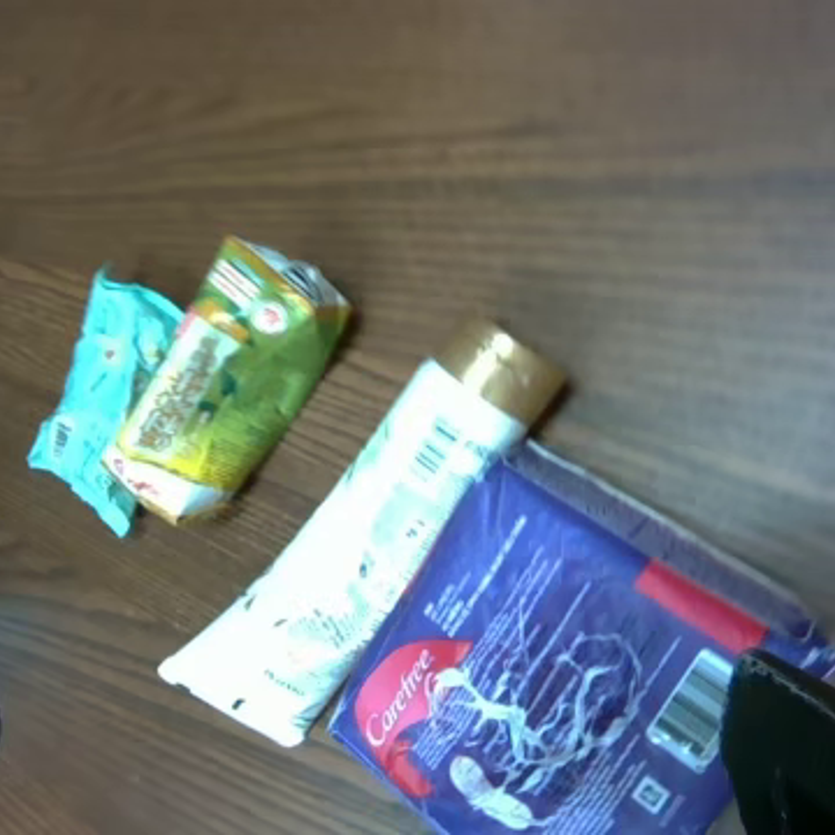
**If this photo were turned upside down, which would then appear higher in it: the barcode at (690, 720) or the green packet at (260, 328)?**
The barcode.

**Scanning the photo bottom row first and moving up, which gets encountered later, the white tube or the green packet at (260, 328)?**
The green packet.

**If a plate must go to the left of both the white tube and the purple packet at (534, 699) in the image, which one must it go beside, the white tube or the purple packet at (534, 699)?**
The white tube.

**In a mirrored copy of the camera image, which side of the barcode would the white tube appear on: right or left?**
Right.

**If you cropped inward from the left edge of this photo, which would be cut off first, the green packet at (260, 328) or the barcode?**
The green packet.

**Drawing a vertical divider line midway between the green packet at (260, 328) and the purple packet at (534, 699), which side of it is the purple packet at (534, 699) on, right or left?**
Right.

